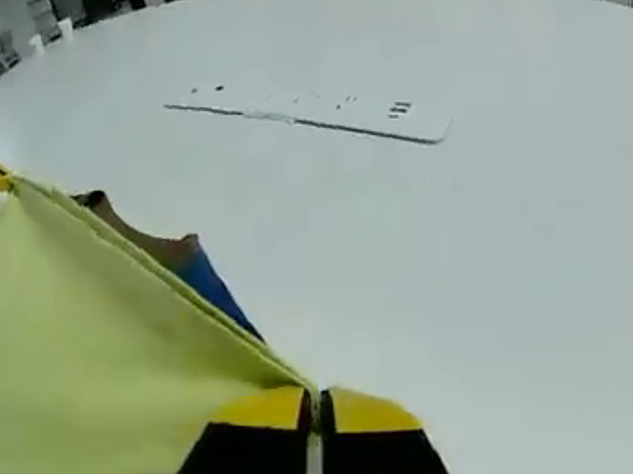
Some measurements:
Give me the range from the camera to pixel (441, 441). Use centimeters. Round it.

Around 13cm.

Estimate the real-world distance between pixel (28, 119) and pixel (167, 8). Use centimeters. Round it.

Around 68cm.

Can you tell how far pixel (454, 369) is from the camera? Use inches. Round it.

Around 6in.

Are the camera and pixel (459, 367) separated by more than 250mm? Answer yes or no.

No.

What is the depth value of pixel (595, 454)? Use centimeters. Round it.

Around 10cm.

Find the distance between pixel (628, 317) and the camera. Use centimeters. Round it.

Around 14cm.

